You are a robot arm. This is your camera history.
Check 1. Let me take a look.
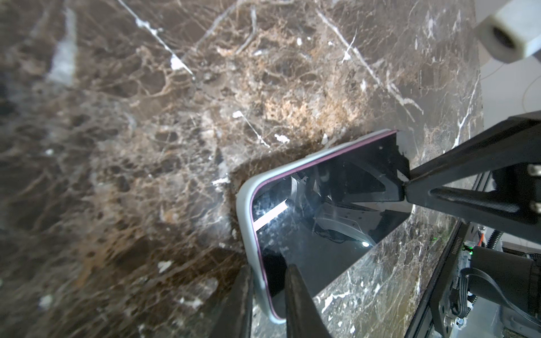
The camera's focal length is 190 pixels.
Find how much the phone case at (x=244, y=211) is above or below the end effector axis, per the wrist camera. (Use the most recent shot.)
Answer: 33 mm up
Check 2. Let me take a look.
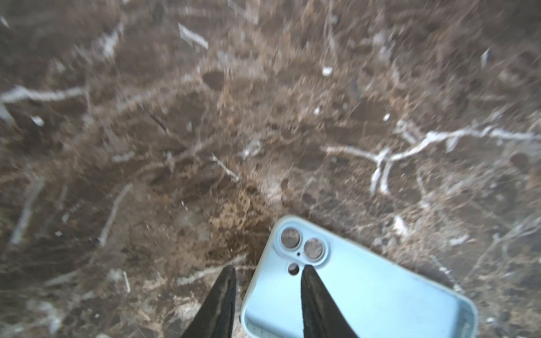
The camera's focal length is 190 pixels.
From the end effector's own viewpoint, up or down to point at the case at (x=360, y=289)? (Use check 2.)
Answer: Down
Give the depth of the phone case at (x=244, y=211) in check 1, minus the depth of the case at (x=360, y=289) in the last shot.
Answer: -46 mm
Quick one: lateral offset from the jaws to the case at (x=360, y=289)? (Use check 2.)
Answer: 65 mm right
